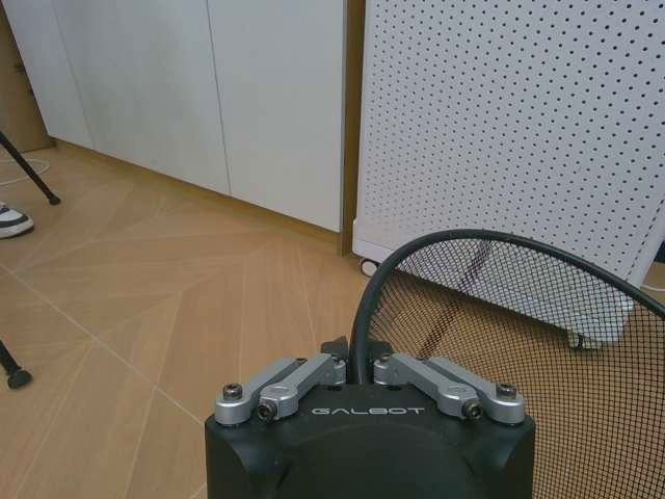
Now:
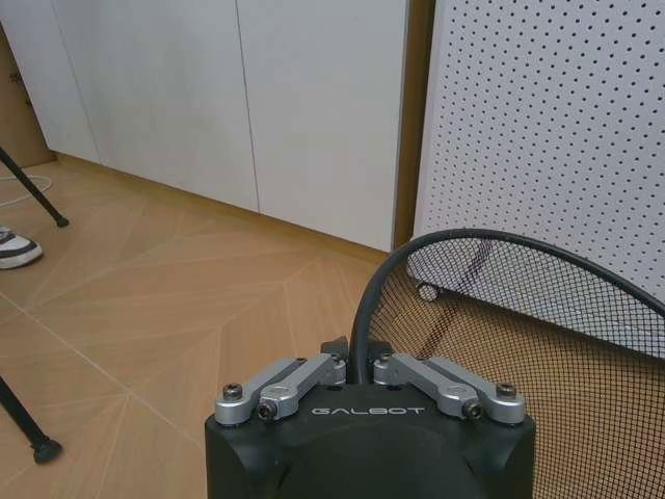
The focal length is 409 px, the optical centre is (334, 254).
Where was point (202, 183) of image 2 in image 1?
[181, 168]
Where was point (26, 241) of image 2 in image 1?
[18, 214]
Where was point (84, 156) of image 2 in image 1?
[80, 142]
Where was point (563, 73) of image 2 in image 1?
[463, 74]
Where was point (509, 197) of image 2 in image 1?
[428, 181]
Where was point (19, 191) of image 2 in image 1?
[17, 173]
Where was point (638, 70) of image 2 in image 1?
[517, 73]
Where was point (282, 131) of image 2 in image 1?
[247, 121]
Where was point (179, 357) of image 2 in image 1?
[141, 313]
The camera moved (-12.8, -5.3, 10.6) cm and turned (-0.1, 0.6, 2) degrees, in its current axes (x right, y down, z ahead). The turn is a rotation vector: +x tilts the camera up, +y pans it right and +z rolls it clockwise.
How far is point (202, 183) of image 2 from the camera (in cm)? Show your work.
In image 1: (181, 168)
Lens distortion: small
With the camera's turn undone = (181, 168) rotated by (0.1, -0.6, -2) degrees = (173, 172)
Parallax in x = 173 - 202 = -29 px
Pixels from centre = 173 - 334 = -161 px
Depth = (focal length * move right - pixels from centre * move ahead) / parallax = (409 * (-12.8) - (-161) * 10.6) / (-29) = (-5235.2 - (-1706.6)) / (-29) = -3528.6 / (-29) = 121.7 cm
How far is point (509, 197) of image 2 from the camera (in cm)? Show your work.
In image 1: (428, 181)
Lens distortion: small
With the camera's turn undone = (428, 181) rotated by (0.1, -0.6, -2) degrees = (421, 177)
Parallax in x = 421 - 509 = -88 px
Pixels from centre = 421 - 334 = 87 px
Depth = (focal length * move right - pixels from centre * move ahead) / parallax = (409 * (-12.8) - 87 * 10.6) / (-88) = (-5235.2 - 922.2) / (-88) = -6157.4 / (-88) = 70.0 cm
